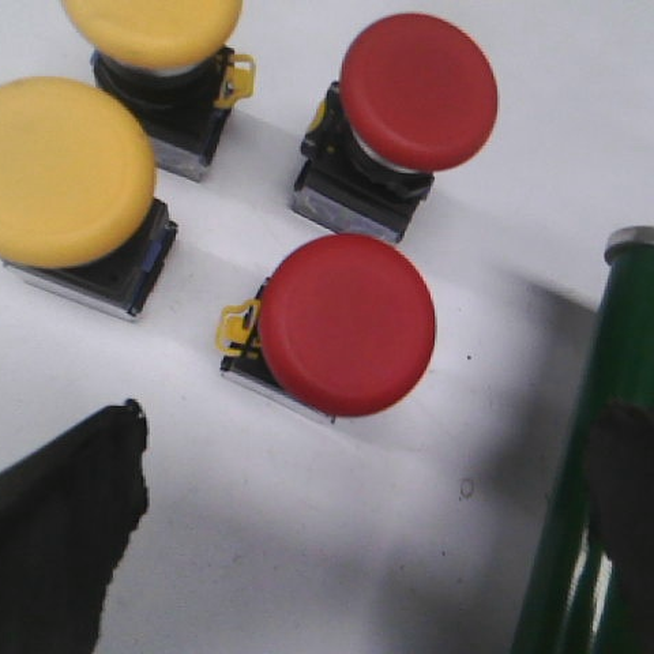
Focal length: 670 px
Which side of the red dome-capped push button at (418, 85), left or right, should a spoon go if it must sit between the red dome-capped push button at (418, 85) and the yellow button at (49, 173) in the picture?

Left

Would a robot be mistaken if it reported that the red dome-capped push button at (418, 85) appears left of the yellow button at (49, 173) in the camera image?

Yes

